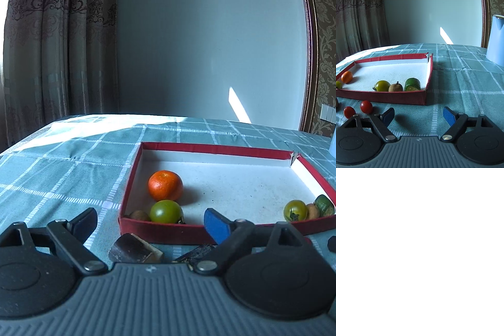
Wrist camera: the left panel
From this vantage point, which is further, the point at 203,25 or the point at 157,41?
the point at 157,41

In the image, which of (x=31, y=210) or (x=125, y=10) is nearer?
(x=31, y=210)

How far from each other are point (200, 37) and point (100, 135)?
3.088ft

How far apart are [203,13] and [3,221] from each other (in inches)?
51.31

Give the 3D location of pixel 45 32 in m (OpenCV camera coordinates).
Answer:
(-0.517, -0.593, 0.554)

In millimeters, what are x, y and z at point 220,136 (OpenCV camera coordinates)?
(139, -83, 491)

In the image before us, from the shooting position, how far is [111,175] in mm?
292

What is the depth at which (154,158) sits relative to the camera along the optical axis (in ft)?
1.093

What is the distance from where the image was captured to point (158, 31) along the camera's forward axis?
99.7cm

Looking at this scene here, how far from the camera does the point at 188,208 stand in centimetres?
23.4

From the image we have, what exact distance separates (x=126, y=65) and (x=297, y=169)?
1202 mm

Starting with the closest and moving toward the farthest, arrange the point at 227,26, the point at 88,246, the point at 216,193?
the point at 88,246 → the point at 216,193 → the point at 227,26

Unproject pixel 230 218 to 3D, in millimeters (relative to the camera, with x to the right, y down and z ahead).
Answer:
(76, 61, 221)

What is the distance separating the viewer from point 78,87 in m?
0.865

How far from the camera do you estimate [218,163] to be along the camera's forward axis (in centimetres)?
34.0

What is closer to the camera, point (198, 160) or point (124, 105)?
point (198, 160)

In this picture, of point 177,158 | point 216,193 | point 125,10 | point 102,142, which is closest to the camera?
point 216,193

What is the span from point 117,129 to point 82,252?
1.491ft

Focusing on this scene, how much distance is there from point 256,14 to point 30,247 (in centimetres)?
132.5

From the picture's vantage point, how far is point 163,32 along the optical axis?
0.994m

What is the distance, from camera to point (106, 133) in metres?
0.463

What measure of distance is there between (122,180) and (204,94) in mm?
988

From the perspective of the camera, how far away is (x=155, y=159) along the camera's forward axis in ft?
1.095
